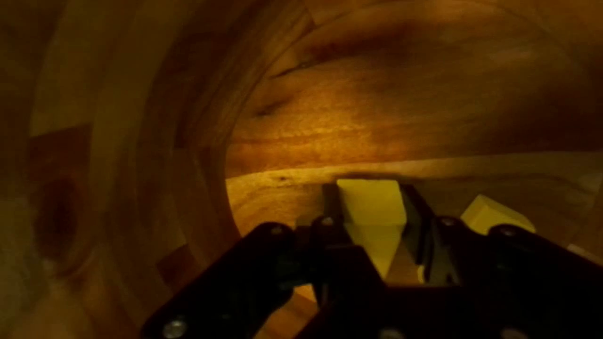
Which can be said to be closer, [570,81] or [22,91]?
[22,91]

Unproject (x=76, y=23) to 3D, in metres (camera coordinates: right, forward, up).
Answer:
(-0.053, 0.081, 0.035)

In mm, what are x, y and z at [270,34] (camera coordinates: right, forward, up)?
(-14, 145, 57)

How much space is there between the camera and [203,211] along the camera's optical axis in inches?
7.20

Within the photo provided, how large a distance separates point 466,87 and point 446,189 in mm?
54

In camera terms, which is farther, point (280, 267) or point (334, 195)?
point (334, 195)

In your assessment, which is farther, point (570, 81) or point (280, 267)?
point (570, 81)

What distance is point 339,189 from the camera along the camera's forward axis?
16.9cm

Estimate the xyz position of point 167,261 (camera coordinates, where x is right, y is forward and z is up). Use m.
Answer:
(-0.067, 0.169, -0.044)

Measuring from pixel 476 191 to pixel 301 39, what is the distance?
119 millimetres

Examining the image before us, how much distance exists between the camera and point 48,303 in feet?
0.381

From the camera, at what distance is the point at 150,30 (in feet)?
0.340

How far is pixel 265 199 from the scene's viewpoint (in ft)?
0.637

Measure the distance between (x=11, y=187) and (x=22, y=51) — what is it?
0.132 feet

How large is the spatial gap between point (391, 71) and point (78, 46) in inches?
4.79

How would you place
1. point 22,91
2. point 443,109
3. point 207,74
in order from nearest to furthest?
1. point 22,91
2. point 207,74
3. point 443,109

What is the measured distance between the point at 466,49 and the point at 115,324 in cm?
18.9

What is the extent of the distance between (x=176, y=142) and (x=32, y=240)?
0.214ft

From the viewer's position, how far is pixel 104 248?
135mm

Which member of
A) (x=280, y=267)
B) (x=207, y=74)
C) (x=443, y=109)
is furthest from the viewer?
(x=443, y=109)

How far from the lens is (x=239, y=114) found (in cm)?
16.8

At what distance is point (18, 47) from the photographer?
73mm

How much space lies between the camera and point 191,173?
17.0 centimetres
